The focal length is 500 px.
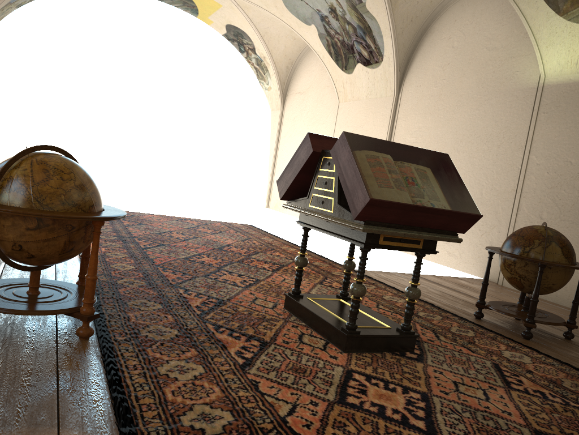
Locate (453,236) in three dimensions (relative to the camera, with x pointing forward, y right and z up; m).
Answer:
(4.63, 1.51, -0.08)

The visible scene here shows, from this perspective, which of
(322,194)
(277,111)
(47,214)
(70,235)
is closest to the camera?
(47,214)

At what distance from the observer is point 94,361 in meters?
3.55

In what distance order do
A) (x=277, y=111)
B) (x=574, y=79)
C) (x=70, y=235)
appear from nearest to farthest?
(x=70, y=235), (x=574, y=79), (x=277, y=111)

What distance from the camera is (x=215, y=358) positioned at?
389cm

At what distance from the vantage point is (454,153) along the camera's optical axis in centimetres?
1190

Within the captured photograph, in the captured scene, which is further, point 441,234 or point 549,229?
point 549,229

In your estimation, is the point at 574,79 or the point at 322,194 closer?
the point at 322,194

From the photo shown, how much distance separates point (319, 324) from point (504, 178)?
729cm

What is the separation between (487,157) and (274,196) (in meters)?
11.2

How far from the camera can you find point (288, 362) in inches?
159

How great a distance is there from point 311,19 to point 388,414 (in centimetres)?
1437

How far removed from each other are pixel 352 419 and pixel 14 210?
2.64 meters

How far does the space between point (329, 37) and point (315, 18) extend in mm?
709

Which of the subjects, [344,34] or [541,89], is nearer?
[541,89]

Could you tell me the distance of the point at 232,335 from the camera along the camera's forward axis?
4.48 meters

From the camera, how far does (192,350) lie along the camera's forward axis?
3952 millimetres

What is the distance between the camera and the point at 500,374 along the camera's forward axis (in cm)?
459

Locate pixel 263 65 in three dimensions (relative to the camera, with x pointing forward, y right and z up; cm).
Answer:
(2072, -109, 669)

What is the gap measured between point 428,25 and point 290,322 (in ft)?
35.5

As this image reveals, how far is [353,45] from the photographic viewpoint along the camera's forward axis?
48.7 feet

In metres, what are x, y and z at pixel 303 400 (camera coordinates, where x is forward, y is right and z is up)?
(3.40, 0.09, -1.17)

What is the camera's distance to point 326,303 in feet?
17.9
